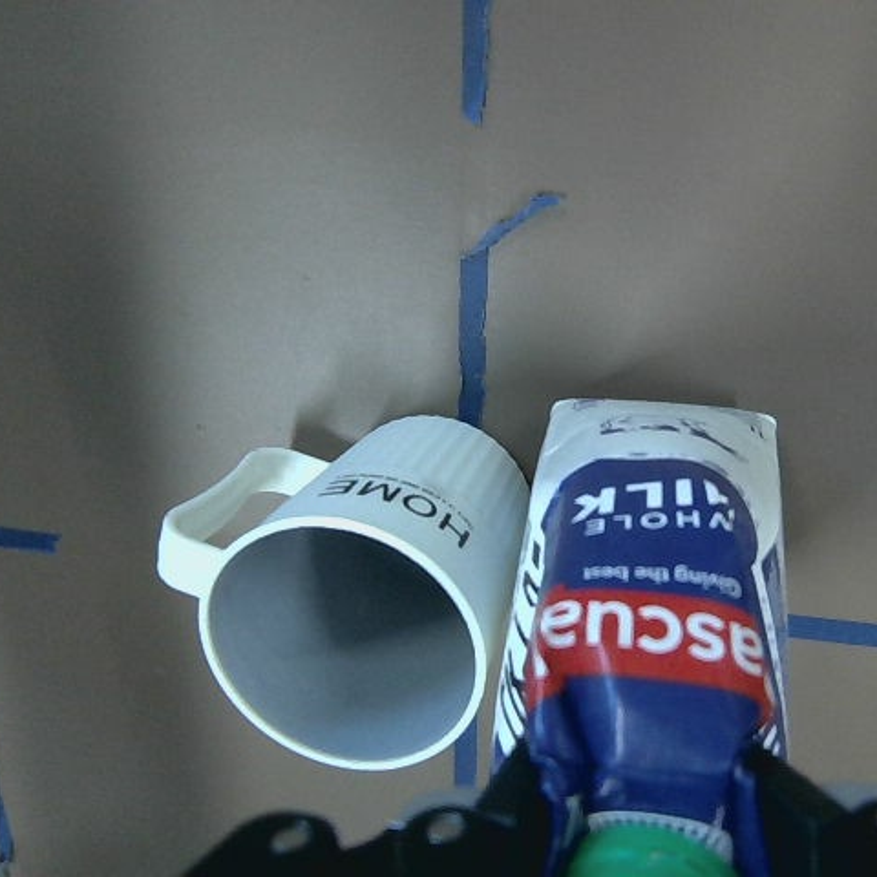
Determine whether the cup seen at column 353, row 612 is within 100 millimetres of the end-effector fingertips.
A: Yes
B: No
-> B
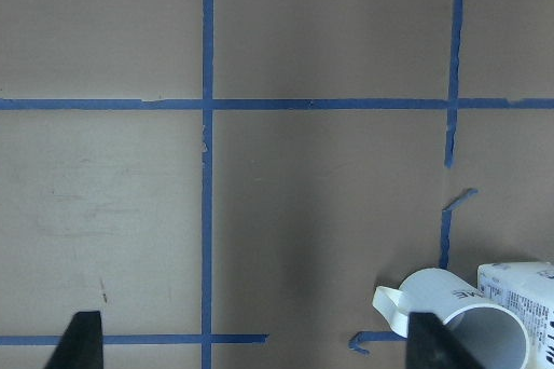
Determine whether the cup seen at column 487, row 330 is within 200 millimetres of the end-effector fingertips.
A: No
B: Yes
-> A
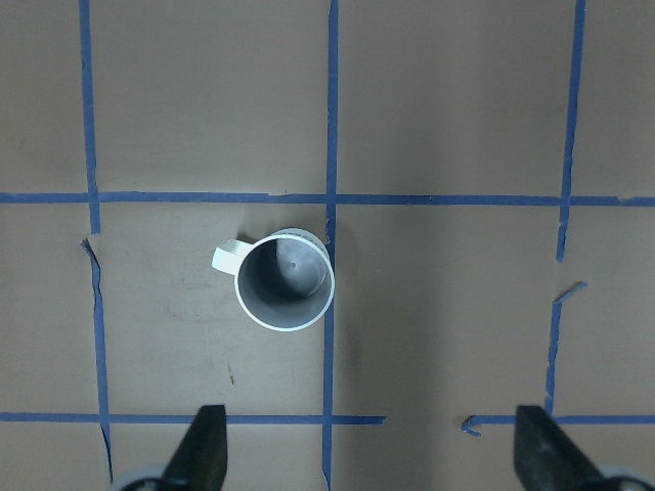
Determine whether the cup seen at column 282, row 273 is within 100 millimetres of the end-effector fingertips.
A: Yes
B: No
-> B
